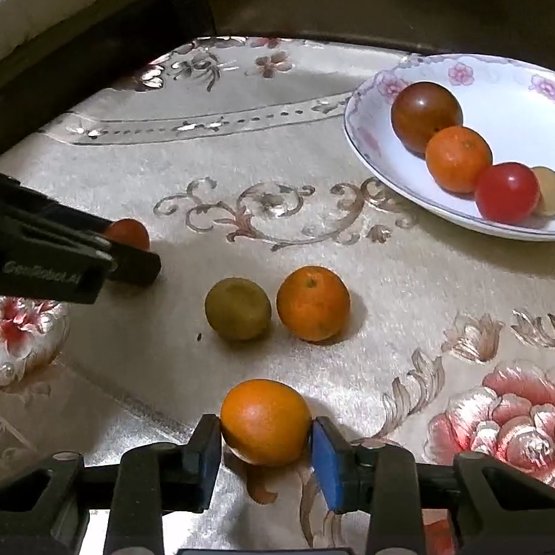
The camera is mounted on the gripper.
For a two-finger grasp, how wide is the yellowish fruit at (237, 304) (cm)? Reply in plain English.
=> The true width of the yellowish fruit at (237, 304) is 2.8 centimeters.
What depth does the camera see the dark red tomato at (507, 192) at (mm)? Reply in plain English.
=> The distance from the camera to the dark red tomato at (507, 192) is 173 millimeters.
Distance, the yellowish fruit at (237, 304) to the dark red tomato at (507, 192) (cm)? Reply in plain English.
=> The real-world distance between the yellowish fruit at (237, 304) and the dark red tomato at (507, 192) is approximately 12.8 centimeters.
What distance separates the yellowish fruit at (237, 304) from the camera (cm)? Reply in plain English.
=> The yellowish fruit at (237, 304) has a depth from the camera of 18.3 centimeters.
